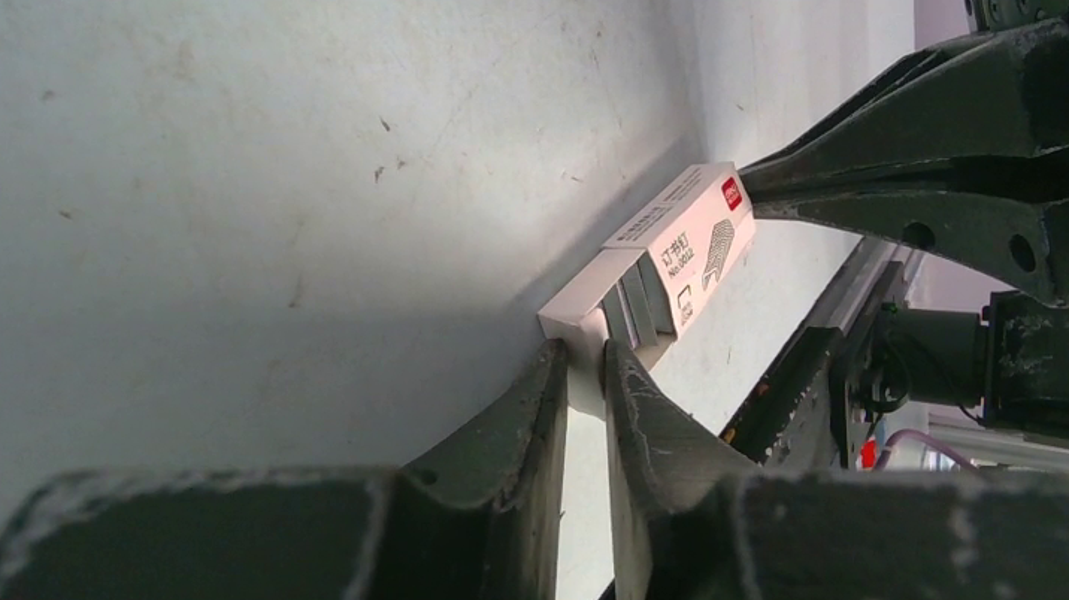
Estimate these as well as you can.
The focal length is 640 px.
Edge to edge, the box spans 3.2 centimeters.
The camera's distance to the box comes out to 15.7 centimeters.
